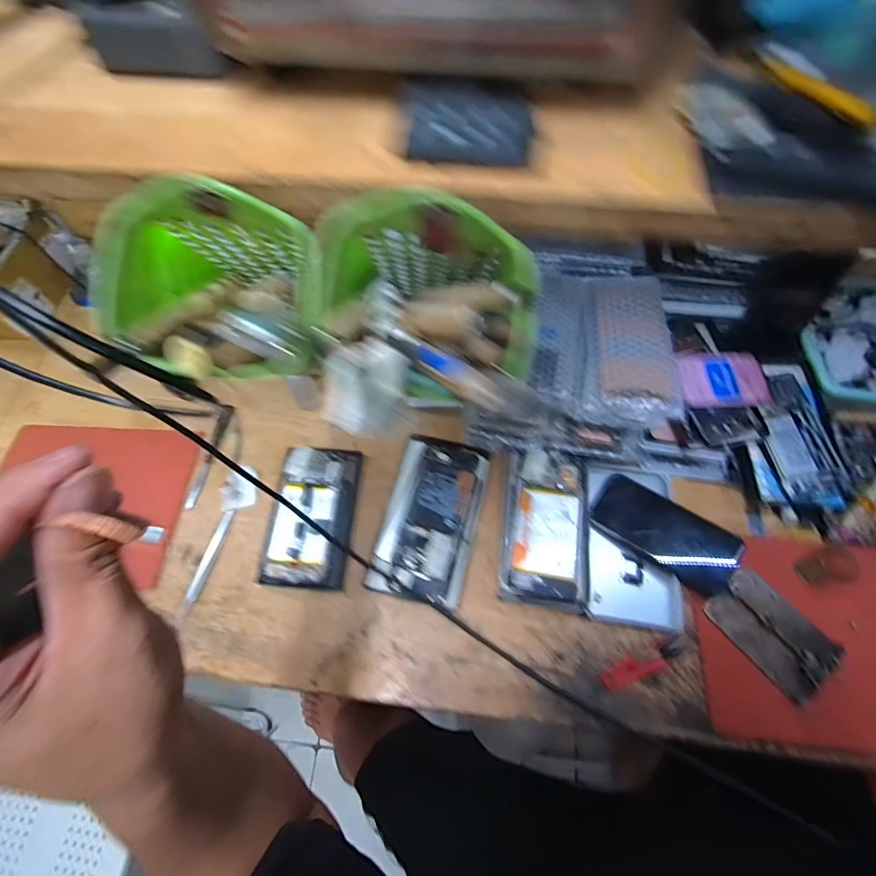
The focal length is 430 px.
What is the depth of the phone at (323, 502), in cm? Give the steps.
Edges: (322, 449), (298, 588)
Real size parallel to the image plane ≈ 17.3 cm
Size in pixels = √((322 - 298)² + (588 - 449)²) = 141 px
Depth = focal length × real size / size in pixels = 430 × 17.3 / 141 = 52.8 cm
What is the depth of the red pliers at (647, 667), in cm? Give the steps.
Edges: (601, 685), (683, 646)
Real size parallel to the image plane ≈ 9.5 cm
Size in pixels = √((683 - 601)² + (685 - 646)²) = 91 px
Depth = focal length × real size / size in pixels = 430 × 9.5 / 91 = 44.9 cm
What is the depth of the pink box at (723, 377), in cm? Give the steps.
Edges: (680, 382), (766, 381)
Real size parallel to the image plane ≈ 10.6 cm
Size in pixels = √((766 - 680)² + (382 - 381)²) = 86 px
Depth = focal length × real size / size in pixels = 430 × 10.6 / 86 = 53.0 cm
